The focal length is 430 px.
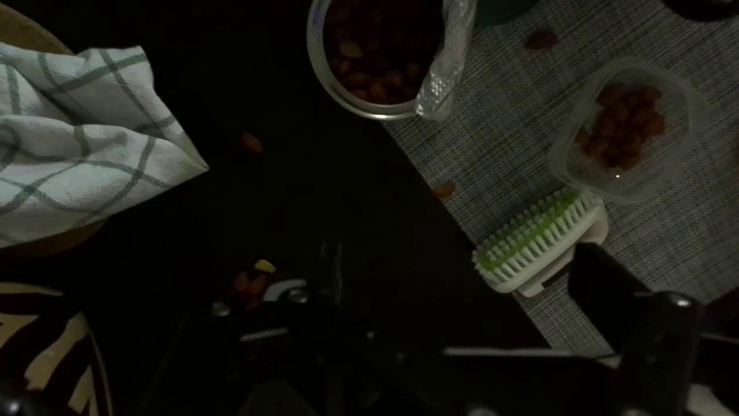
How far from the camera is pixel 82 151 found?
0.262m

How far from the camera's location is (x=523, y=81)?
0.305 m

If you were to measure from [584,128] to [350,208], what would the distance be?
0.184m

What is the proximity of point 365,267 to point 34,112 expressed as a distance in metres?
0.247

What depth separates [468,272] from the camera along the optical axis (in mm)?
371

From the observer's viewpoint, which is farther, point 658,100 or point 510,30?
point 658,100

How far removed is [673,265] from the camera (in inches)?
14.91

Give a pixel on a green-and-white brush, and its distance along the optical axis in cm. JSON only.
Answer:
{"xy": [540, 244], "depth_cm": 32.0}

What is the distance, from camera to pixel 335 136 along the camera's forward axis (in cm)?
31.6

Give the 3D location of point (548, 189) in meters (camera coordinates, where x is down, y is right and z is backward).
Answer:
(-0.015, 0.144, -0.342)

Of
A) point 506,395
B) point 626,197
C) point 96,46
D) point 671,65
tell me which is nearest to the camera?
point 506,395

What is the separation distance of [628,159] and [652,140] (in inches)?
0.93

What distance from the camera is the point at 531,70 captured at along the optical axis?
302 millimetres

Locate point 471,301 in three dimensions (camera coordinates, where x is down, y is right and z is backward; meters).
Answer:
(0.084, 0.092, -0.384)

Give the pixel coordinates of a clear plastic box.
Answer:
(652, 174)

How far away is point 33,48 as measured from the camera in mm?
272

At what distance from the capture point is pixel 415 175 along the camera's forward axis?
33.2cm

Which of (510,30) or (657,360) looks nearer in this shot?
(657,360)

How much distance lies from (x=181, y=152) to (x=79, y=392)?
0.157 metres
